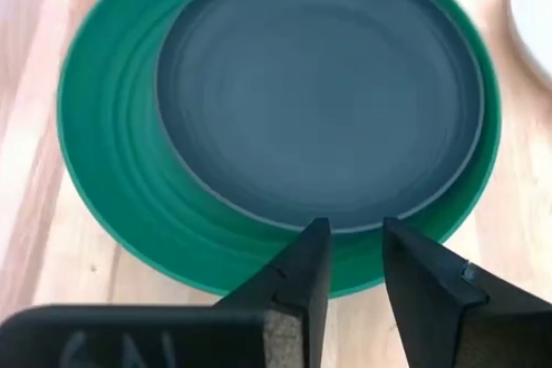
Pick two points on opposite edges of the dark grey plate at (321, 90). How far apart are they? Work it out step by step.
Actual span ≈ 18.9 cm
Edge pixels: (157, 99), (483, 99)
Span in pixels = 483 − 157 = 326 px
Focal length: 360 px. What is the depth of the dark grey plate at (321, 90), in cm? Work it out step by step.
Distance = focal length × actual span / span in pixels = 360 × 18.9 / 326 = 20.9 cm
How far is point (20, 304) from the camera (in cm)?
21.5
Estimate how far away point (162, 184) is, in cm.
20.2
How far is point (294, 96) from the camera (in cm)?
22.5
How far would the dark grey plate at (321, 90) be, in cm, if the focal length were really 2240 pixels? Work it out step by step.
Distance = focal length × actual span / span in pixels = 2240 × 18.9 / 326 = 129.9 cm
